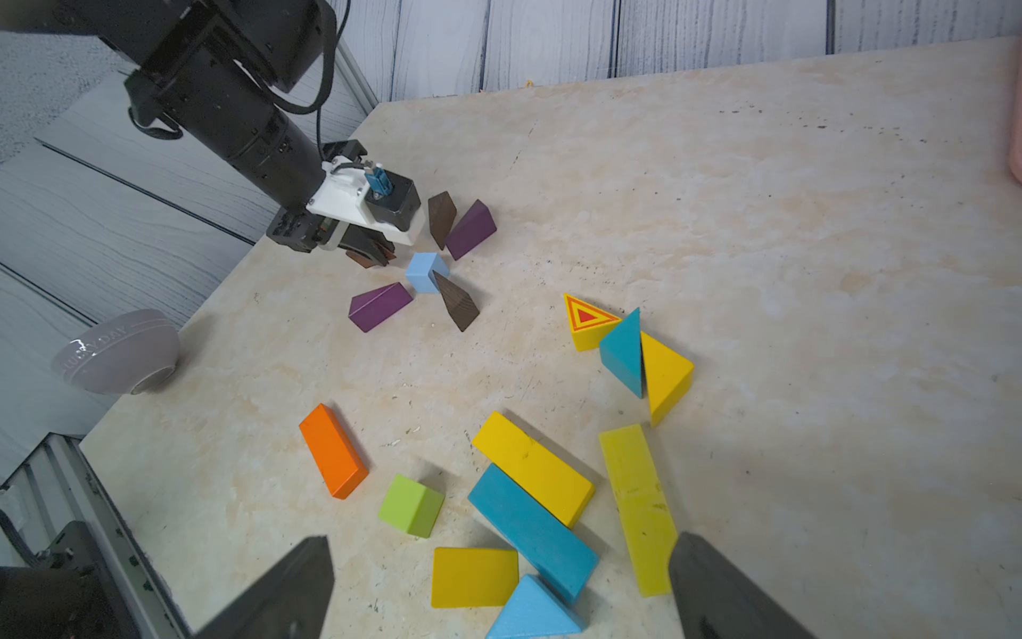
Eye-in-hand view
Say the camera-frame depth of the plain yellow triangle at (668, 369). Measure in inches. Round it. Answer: It's 9 inches away.
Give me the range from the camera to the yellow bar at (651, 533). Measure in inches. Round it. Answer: I'd say 8 inches.
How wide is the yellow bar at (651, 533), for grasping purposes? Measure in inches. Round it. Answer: Around 1 inch, I'd say.
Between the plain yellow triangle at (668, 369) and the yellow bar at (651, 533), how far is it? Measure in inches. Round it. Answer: roughly 4 inches
